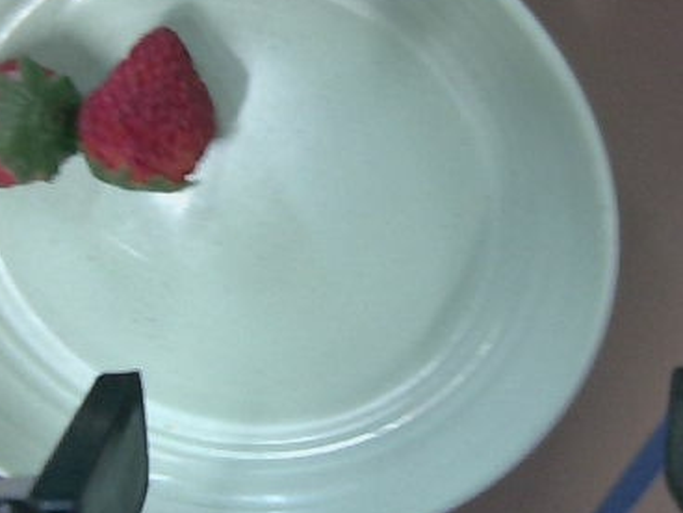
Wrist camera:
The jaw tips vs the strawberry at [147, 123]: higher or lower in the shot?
Lower
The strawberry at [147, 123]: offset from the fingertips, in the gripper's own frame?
2.2 inches to the left, 1.7 inches up, 1.7 inches forward
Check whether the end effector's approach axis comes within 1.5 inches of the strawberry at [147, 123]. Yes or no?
No
